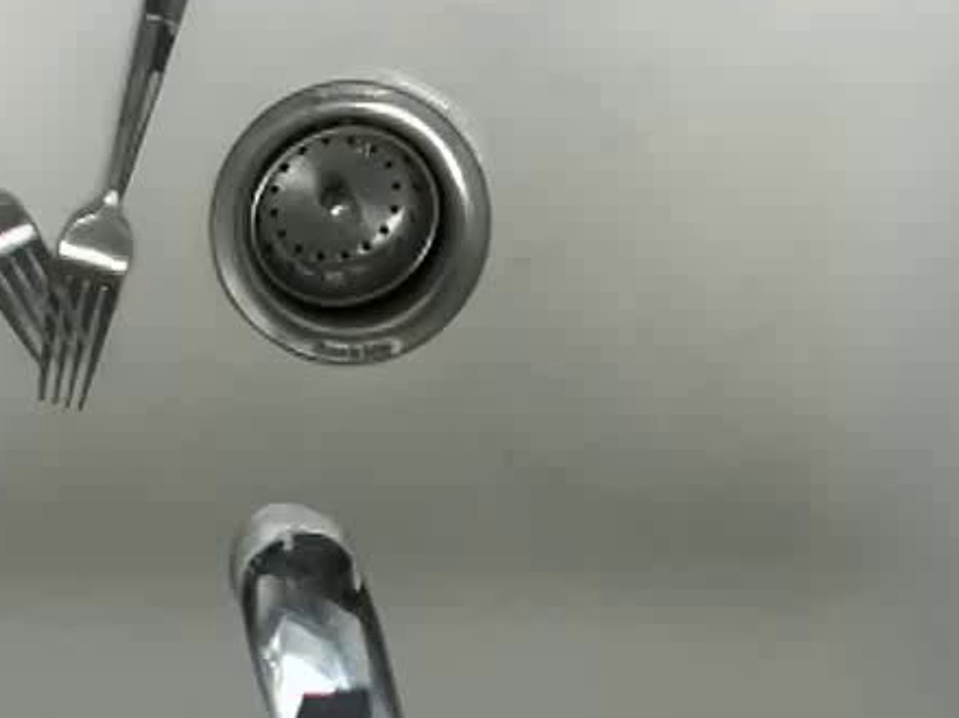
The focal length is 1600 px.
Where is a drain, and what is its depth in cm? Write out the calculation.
Location: (354, 186)
Endpoints: (332, 83), (366, 360)
Size in the image = √((366 − 332)² + (360 − 83)²) = 279 px
Actual size ≈ 11.1 cm
Depth = focal length × actual size ÷ size in the image = 1600 × 11.1 ÷ 279 = 63.7 cm
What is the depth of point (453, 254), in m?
0.659
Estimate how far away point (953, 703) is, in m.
0.650
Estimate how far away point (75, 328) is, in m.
0.630
